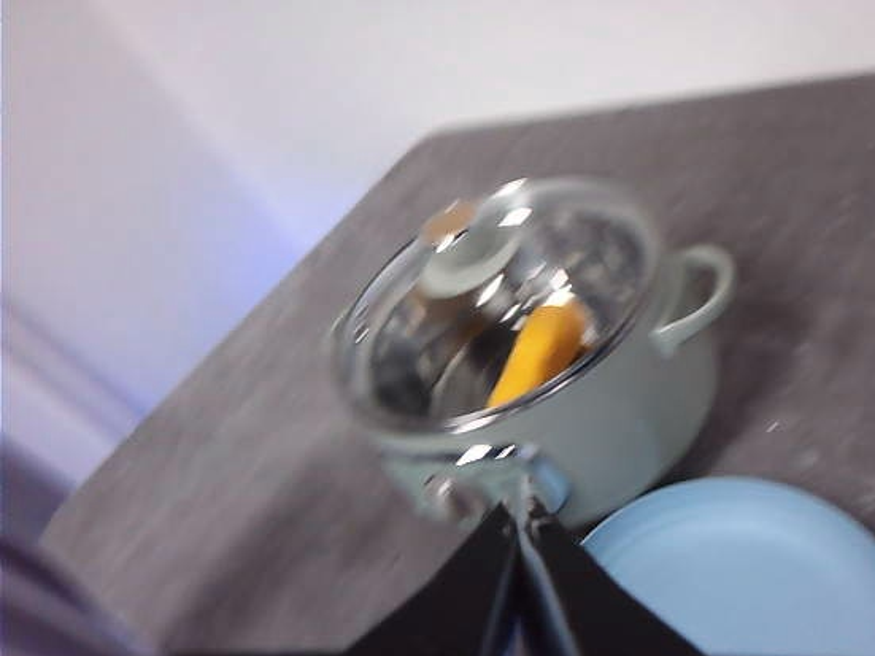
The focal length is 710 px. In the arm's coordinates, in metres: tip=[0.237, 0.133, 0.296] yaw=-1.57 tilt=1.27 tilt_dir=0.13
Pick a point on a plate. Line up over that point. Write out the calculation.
Plate: at (750, 564)
Going straight down, the gripper lands: below the picture
Gap right in the picture ≈ 0.035 m
Gap up in the picture ≈ 0.162 m
Picture right, in the arm's axes = (cos(yaw), sin(yaw)) = (cos(-1.57), sin(-1.57)) = (0.001, -1.000)
Picture up, in the arm's axes = (-sin(yaw), cos(yaw)) = (1.000, 0.001)
Move = gap right · picture right + gap up · picture up = 0.035 · (0.001, -1.000) + 0.162 · (1.000, 0.001) = (0.162, -0.035) m
Target = tip + move = (0.237, 0.133) + (0.162, -0.035) = (0.399, 0.098) m
Distance to move = √(0.162² + (-0.035)²) = 0.166 m
Lined up before moving (within 0.02 m)? 0.166 ≥ 0.02, so no
